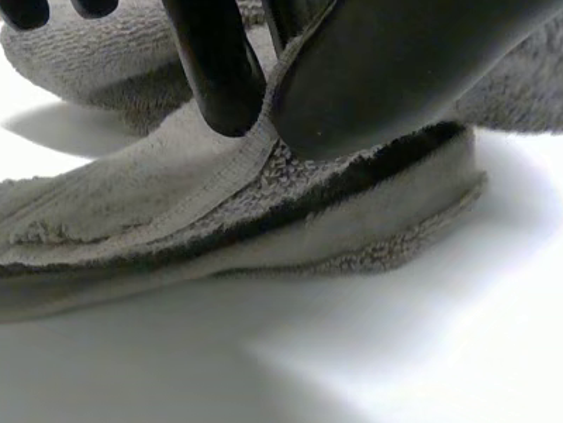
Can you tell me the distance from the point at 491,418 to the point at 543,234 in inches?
4.11

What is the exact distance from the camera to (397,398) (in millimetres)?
174

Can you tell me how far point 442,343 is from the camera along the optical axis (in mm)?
191

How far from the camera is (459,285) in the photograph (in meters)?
0.22

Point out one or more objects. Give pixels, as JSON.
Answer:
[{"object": "towel", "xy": [159, 216]}]

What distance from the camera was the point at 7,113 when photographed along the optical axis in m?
0.41

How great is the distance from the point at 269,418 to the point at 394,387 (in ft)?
0.13

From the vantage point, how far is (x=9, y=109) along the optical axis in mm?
419

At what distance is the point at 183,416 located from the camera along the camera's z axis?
0.17 meters

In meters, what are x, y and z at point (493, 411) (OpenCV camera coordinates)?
(0.061, 0.057, 0.166)

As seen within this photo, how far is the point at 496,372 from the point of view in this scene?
0.18 metres

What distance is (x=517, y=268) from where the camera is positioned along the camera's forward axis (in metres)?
0.22

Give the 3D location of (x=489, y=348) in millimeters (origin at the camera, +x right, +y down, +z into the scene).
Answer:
(68, 45, 187)
